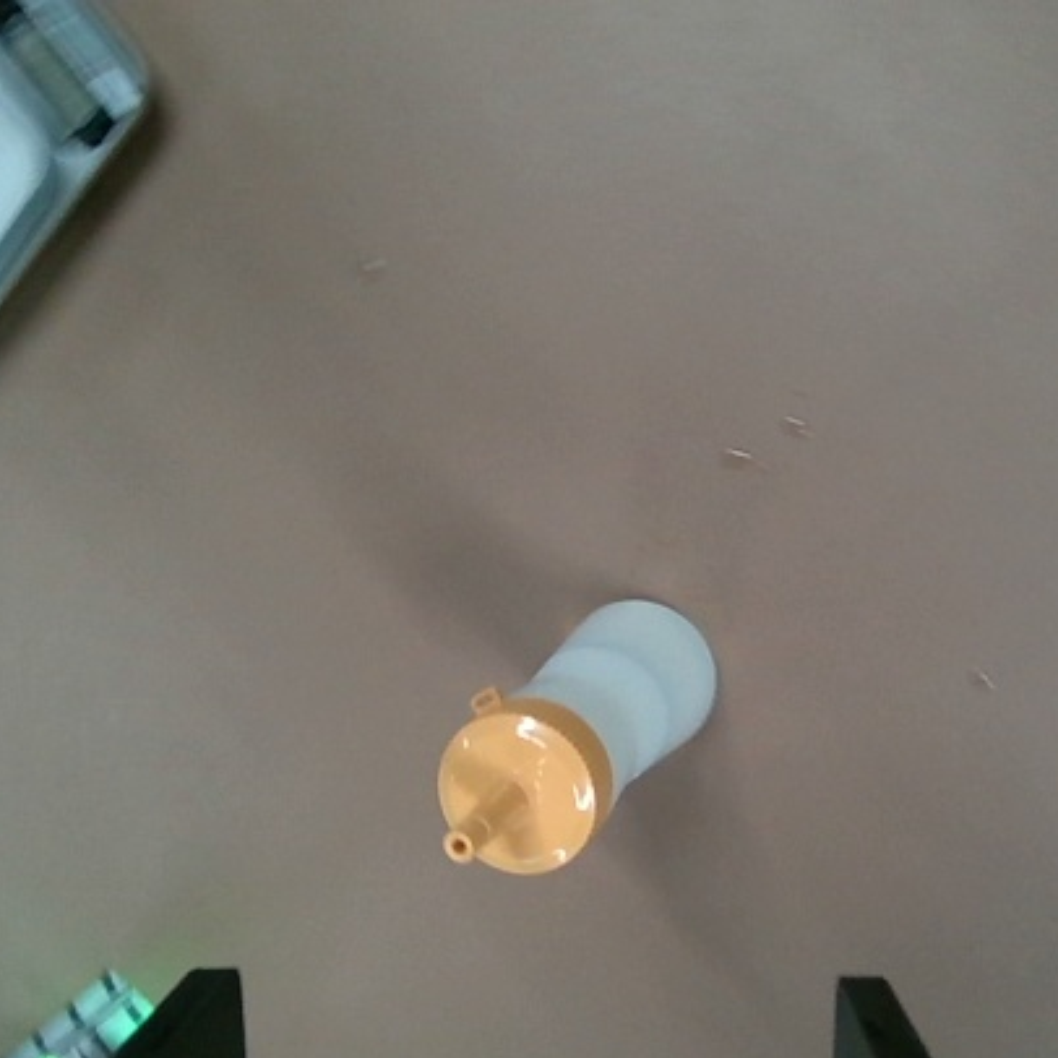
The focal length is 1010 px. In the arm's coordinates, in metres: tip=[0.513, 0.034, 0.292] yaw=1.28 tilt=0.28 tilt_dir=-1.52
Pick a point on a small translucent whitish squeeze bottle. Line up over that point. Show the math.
Small translucent whitish squeeze bottle: pixel (545, 757)
Going straight down, the gripper lands at: (760, 630)
Gap right in the image ≈ -0.043 m
Gap up in the image ≈ -0.004 m
Image right, in the arm's axes = (cos(yaw), sin(yaw)) = (cos(1.28), sin(1.28)) = (0.287, 0.958)
Image up, in the arm's axes = (-sin(yaw), cos(yaw)) = (-0.958, 0.287)
Move = gap right × image right + gap up × image up = -0.043 × (0.287, 0.958) + (-0.004) × (-0.958, 0.287) = (-0.009, -0.042) m
Target = tip + move = (0.513, 0.034) + (-0.009, -0.042) = (0.504, -0.008) m
Length of the move = √((-0.009)² + (-0.042)²) = 0.043 m
Lined up already (within 0.02 m)? 0.043 ≥ 0.02, so no
